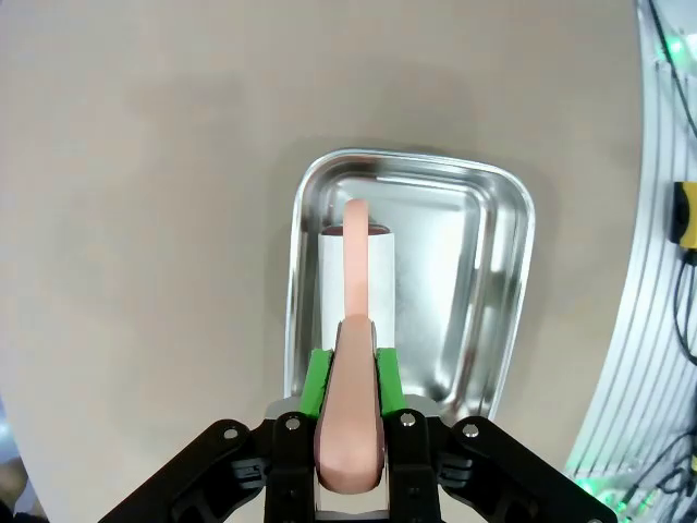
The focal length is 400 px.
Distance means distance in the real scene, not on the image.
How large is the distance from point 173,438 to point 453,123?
32.5 centimetres

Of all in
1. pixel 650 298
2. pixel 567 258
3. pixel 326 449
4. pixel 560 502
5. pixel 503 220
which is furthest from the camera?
pixel 650 298

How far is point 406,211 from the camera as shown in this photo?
0.816 ft

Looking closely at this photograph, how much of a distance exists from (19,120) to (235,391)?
30.0 centimetres

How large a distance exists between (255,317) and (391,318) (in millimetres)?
106

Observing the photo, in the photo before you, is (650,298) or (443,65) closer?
(443,65)

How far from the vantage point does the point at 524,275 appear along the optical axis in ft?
0.650

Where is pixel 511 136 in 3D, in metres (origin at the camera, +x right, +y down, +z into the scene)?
(0.109, -0.087, 0.237)

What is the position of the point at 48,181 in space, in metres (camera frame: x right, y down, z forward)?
(-0.241, -0.069, 0.250)

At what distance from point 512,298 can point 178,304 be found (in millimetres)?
222

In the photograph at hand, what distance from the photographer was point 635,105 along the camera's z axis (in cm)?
22.6

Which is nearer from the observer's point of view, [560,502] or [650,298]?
[560,502]

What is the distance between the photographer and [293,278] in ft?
0.656

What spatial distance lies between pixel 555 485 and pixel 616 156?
0.255 meters

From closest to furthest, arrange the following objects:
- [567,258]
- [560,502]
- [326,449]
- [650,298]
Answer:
[560,502], [326,449], [567,258], [650,298]

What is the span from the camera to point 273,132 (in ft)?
0.793

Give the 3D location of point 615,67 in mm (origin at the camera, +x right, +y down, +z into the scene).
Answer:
(202, -150, 221)

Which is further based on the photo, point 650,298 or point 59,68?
point 650,298

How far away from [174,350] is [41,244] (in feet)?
0.491

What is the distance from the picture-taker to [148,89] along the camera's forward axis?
23.6 centimetres

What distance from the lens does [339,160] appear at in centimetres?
19.5

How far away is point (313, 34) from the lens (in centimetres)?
22.7

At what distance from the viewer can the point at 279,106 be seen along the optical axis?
0.781 feet
